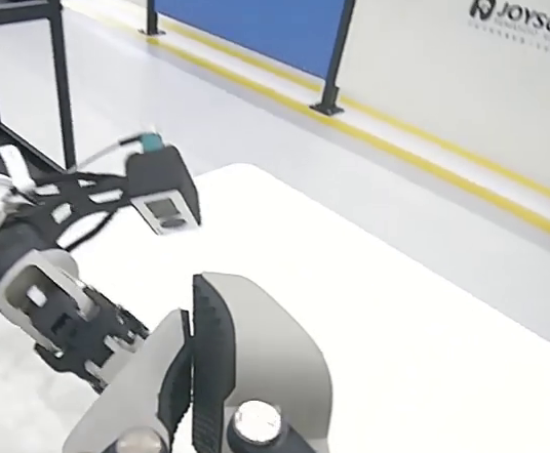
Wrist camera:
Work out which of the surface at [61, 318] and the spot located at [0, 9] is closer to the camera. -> Closer: the surface at [61, 318]
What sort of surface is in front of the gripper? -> It's a plain white tabletop with a rounded corner.
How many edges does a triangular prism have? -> 9 edges
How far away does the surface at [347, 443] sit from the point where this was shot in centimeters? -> 41.2 centimetres or so.
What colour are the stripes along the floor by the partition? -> Yellow
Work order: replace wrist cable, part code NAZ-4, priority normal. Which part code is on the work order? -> NAZ-4
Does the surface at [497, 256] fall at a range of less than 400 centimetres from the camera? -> yes
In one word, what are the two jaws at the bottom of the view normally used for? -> Gripping
